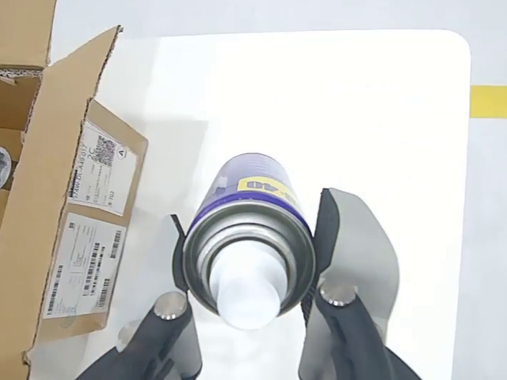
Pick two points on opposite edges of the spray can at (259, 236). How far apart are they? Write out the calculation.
Real size ≈ 3.9 cm
Opposite edges: (183, 268), (303, 218)
Apparent size = √((303 − 183)² + (268 − 218)²) = 130 px
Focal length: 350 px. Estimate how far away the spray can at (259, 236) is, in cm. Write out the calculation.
Distance from the camera = focal length × real size / apparent size = 350 × 3.9 / 130 = 10.5 cm
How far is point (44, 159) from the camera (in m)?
0.242
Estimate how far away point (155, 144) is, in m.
0.422
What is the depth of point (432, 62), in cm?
36.2
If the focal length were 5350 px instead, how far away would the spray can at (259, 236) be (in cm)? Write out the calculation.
Distance from the camera = focal length × real size / apparent size = 5350 × 3.9 / 130 = 160.5 cm
